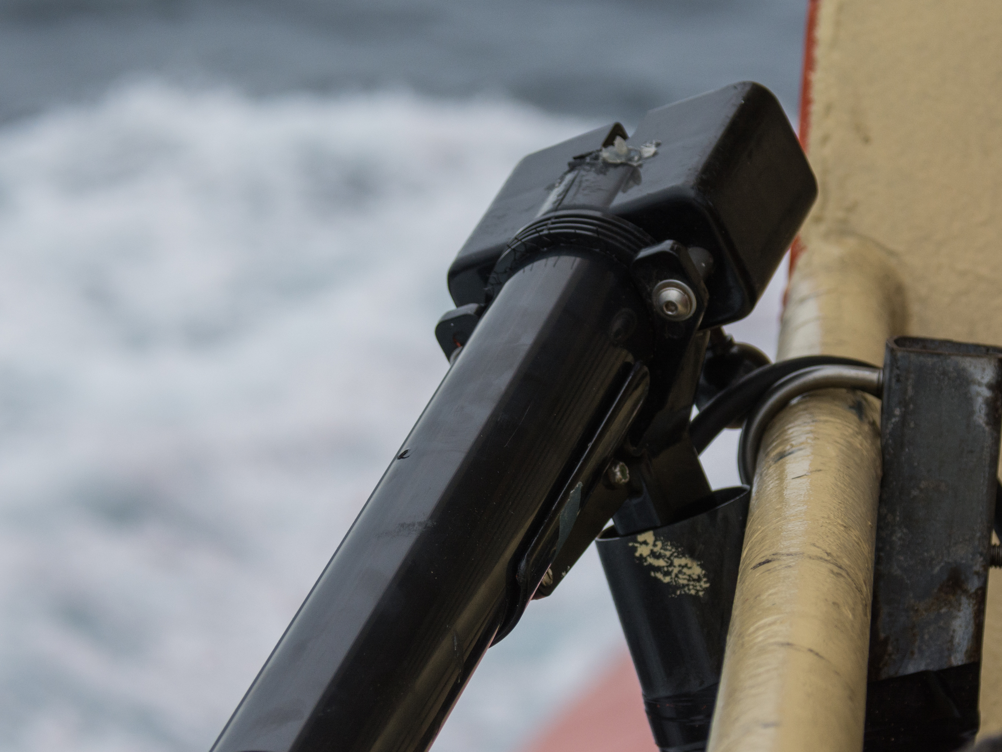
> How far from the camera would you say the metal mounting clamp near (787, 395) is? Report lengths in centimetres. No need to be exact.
Looks like 75 centimetres.
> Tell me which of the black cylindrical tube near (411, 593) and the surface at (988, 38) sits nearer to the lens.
The black cylindrical tube near (411, 593), it seems.
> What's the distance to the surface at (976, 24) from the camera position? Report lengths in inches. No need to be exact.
41 inches or so.
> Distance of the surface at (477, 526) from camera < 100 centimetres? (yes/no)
yes
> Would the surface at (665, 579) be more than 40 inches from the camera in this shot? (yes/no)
no
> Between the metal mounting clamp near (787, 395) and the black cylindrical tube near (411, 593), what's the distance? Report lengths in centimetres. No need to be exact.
Somewhere around 24 centimetres.
